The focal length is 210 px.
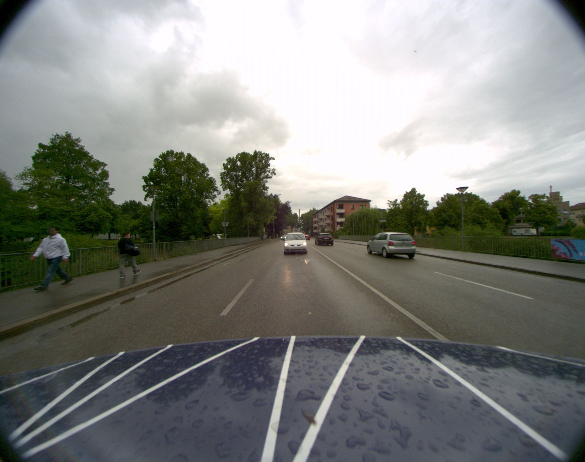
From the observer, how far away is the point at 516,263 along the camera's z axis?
9071 mm

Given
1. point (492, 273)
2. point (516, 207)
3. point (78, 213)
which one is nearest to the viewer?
point (492, 273)

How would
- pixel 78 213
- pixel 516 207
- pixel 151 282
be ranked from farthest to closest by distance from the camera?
pixel 516 207 → pixel 78 213 → pixel 151 282

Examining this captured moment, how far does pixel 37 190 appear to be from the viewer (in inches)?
1589

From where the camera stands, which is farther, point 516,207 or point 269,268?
point 516,207

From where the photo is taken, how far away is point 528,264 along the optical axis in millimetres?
8724

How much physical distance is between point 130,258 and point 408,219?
59.4 m

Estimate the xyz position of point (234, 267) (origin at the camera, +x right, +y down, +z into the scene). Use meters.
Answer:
(-2.93, 1.69, 10.20)

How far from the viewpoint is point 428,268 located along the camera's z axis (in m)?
8.64

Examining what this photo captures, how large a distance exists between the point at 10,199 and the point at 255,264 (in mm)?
57453

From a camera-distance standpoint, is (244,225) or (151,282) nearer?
(151,282)

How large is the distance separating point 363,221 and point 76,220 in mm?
62115

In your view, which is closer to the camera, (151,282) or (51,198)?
(151,282)

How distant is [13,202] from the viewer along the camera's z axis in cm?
3597

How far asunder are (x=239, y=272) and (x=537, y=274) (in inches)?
426

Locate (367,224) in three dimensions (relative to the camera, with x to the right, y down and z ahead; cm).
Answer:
(1774, -201, 4905)

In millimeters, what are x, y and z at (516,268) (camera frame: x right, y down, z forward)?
(8716, 1368, 8041)

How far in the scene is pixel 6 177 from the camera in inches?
1530

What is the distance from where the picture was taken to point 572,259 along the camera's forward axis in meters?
8.34

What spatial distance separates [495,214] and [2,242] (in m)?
116

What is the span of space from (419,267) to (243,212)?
45.8 m

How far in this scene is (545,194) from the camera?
191ft

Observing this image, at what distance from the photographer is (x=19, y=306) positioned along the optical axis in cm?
482
